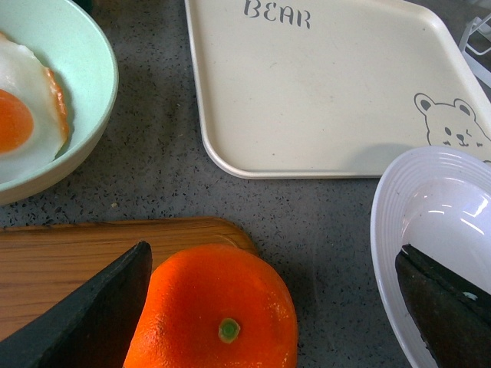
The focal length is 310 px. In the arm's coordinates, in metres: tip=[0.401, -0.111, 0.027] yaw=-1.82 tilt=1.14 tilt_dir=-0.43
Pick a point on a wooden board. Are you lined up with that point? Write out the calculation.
Wooden board: at (47, 261)
Where the gripper would land if lowered straight down: (241, 275)
Offset right in the picture ~ -0.079 m
Offset up in the picture ~ 0.012 m
Picture right, in the arm's axes = (cos(yaw), sin(yaw)) = (cos(-1.82), sin(-1.82)) = (-0.247, -0.969)
Picture up, in the arm's axes = (-sin(yaw), cos(yaw)) = (0.969, -0.247)
Move = offset right * picture right + offset up * picture up = -0.079 * (-0.247, -0.969) + 0.012 * (0.969, -0.247) = (0.031, 0.074) m
Target = tip + move = (0.401, -0.111) + (0.031, 0.074) = (0.432, -0.037) m
Distance to move = sqrt(0.031**2 + 0.074**2) = 0.080 m
Lined up (within 0.02 m)? 0.080 >= 0.02, so no
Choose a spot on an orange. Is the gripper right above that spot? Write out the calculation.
Orange: at (219, 310)
Where the gripper would land if lowered straight down: (241, 275)
Offset right in the picture ~ -0.009 m
Offset up in the picture ~ -0.015 m
Picture right, in the arm's axes = (cos(yaw), sin(yaw)) = (cos(-1.82), sin(-1.82)) = (-0.247, -0.969)
Picture up, in the arm's axes = (-sin(yaw), cos(yaw)) = (0.969, -0.247)
Move = offset right * picture right + offset up * picture up = -0.009 * (-0.247, -0.969) + (-0.015) * (0.969, -0.247) = (-0.012, 0.012) m
Target = tip + move = (0.401, -0.111) + (-0.012, 0.012) = (0.389, -0.099) m
Distance to move = sqrt((-0.012)**2 + 0.012**2) = 0.017 m
Lined up (within 0.02 m)? 0.017 < 0.02, so yes
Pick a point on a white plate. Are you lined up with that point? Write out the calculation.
White plate: at (432, 201)
Where the gripper would land if lowered straight down: (241, 275)
Offset right in the picture ~ 0.184 m
Offset up in the picture ~ 0.095 m
Picture right, in the arm's axes = (cos(yaw), sin(yaw)) = (cos(-1.82), sin(-1.82)) = (-0.247, -0.969)
Picture up, in the arm's axes = (-sin(yaw), cos(yaw)) = (0.969, -0.247)
Move = offset right * picture right + offset up * picture up = 0.184 * (-0.247, -0.969) + 0.095 * (0.969, -0.247) = (0.047, -0.202) m
Target = tip + move = (0.401, -0.111) + (0.047, -0.202) = (0.448, -0.313) m
Distance to move = sqrt(0.047**2 + (-0.202)**2) = 0.207 m
Lined up (within 0.02 m)? 0.207 >= 0.02, so no
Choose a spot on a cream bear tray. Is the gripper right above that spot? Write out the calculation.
Cream bear tray: at (316, 88)
Where the gripper would land if lowered straight down: (241, 275)
Offset right in the picture ~ 0.086 m
Offset up in the picture ~ 0.197 m
Picture right, in the arm's axes = (cos(yaw), sin(yaw)) = (cos(-1.82), sin(-1.82)) = (-0.247, -0.969)
Picture up, in the arm's axes = (-sin(yaw), cos(yaw)) = (0.969, -0.247)
Move = offset right * picture right + offset up * picture up = 0.086 * (-0.247, -0.969) + 0.197 * (0.969, -0.247) = (0.170, -0.132) m
Target = tip + move = (0.401, -0.111) + (0.170, -0.132) = (0.571, -0.243) m
Distance to move = sqrt(0.170**2 + (-0.132)**2) = 0.215 m
Lined up (within 0.02 m)? 0.215 >= 0.02, so no
